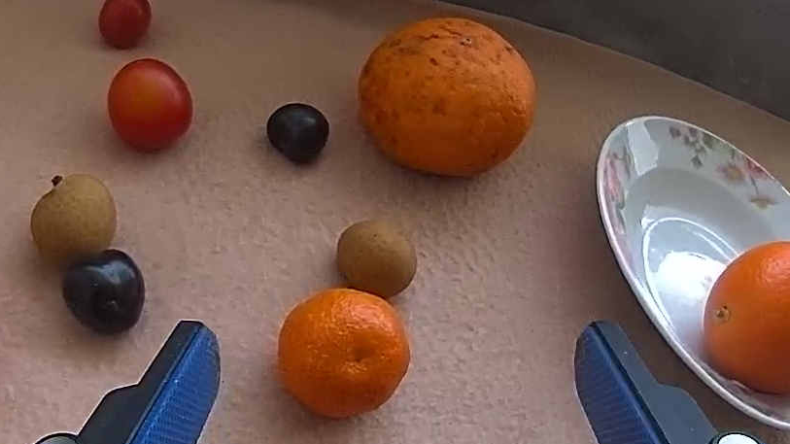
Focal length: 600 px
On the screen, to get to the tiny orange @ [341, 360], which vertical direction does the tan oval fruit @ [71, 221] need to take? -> Down
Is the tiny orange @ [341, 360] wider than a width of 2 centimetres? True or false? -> True
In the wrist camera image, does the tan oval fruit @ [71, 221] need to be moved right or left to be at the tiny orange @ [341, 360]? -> Right
